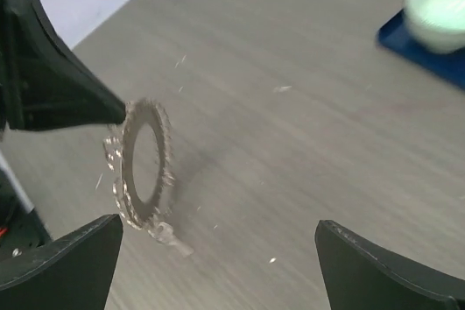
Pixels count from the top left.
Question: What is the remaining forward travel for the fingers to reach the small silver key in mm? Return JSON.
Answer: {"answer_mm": 136}

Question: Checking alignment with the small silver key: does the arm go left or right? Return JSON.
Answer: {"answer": "left"}

